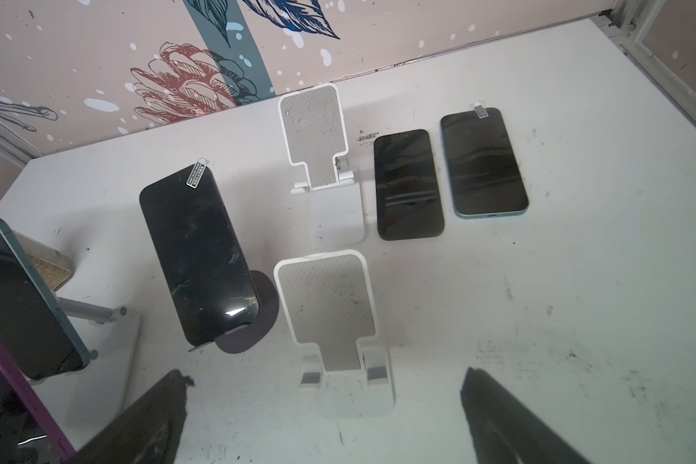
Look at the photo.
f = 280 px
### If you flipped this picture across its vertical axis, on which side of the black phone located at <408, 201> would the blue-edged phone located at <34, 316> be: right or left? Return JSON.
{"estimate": "right"}

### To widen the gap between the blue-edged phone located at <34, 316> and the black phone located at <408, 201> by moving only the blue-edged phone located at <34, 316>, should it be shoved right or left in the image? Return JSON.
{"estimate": "left"}

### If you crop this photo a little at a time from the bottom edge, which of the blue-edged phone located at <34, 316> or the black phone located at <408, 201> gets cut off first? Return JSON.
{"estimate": "the blue-edged phone"}

